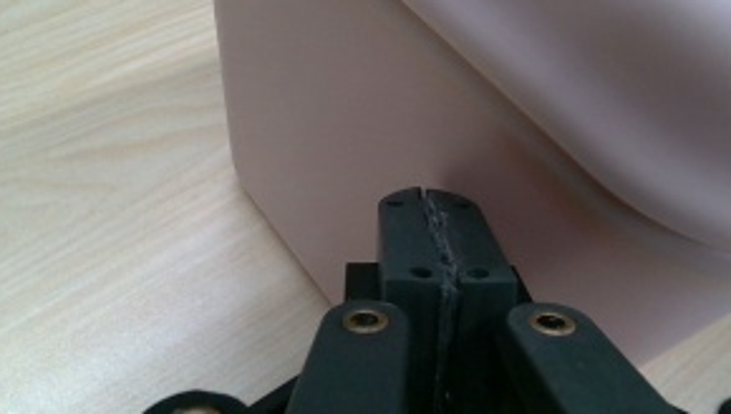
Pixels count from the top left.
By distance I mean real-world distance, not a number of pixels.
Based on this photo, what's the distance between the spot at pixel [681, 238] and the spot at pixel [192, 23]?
The distance separating the spot at pixel [681, 238] and the spot at pixel [192, 23] is roughly 26.0 centimetres.
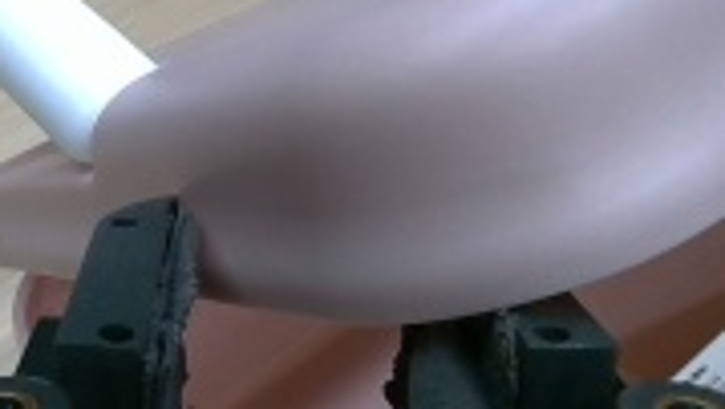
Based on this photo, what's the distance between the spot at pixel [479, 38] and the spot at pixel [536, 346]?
The distance separating the spot at pixel [479, 38] and the spot at pixel [536, 346] is roughly 2.9 centimetres.
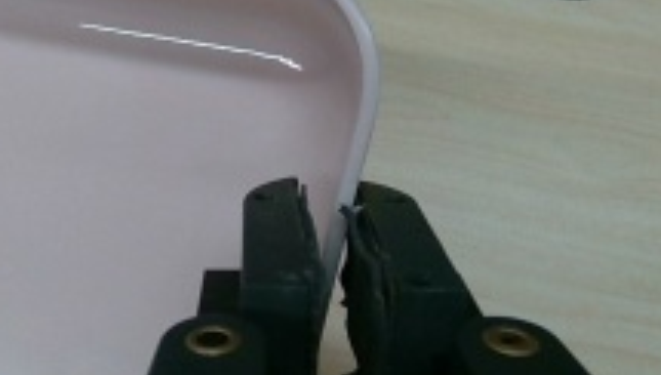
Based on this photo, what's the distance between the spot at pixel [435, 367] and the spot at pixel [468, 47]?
The distance separating the spot at pixel [435, 367] and the spot at pixel [468, 47] is roughly 20.8 centimetres.
